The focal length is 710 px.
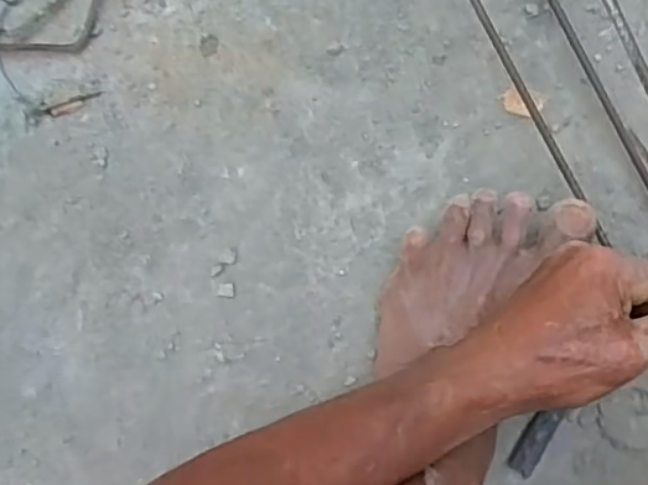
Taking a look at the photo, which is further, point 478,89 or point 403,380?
point 478,89

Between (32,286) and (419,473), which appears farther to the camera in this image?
(32,286)

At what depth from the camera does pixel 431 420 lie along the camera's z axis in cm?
31.2

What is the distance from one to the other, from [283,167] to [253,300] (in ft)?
0.288

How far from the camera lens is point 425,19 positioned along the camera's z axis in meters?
0.443

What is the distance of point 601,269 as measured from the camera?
0.324 meters

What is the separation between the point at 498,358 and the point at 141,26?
0.316 meters

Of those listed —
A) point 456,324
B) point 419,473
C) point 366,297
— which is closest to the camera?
point 419,473

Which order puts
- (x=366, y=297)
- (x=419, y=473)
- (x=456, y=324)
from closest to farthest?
(x=419, y=473)
(x=456, y=324)
(x=366, y=297)

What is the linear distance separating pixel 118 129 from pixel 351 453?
28.8 centimetres

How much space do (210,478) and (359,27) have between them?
29.2 cm

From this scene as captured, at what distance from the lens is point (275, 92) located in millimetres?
461

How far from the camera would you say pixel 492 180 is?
0.443m

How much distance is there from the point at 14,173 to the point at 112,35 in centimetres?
11.4

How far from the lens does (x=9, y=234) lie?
49.1 centimetres

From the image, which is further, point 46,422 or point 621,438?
point 46,422

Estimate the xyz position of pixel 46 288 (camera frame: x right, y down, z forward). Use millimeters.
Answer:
(-187, 31, 495)

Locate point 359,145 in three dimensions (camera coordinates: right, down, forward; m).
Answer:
(0.023, -0.062, 0.452)

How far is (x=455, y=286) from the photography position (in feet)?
1.369

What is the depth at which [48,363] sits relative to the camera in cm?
49.4

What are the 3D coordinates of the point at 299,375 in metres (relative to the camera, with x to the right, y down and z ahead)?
(-0.016, 0.086, 0.466)

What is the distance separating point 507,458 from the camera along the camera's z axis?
44.8 centimetres

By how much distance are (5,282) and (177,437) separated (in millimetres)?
157
